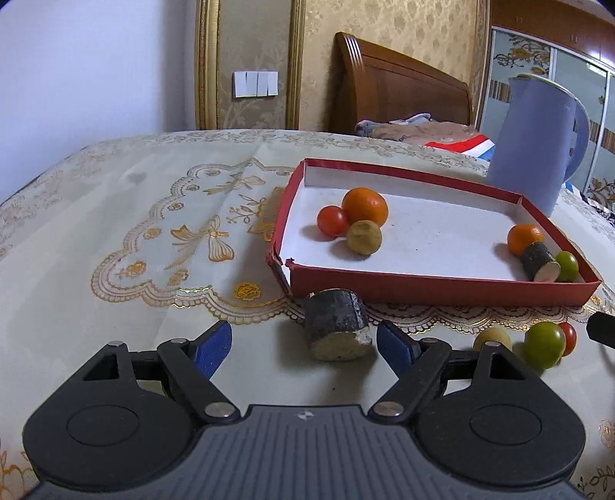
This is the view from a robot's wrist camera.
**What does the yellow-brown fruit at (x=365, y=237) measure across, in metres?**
Approximately 0.030 metres.

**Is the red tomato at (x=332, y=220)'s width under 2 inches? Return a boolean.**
True

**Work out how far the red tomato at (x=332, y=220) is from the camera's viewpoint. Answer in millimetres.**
Approximately 242 millimetres.

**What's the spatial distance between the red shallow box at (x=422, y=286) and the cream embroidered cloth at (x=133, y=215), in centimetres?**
Approximately 28.2 centimetres.

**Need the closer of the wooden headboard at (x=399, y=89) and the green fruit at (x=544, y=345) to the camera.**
The green fruit.

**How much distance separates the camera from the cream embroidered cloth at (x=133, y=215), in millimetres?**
Approximately 268 millimetres.

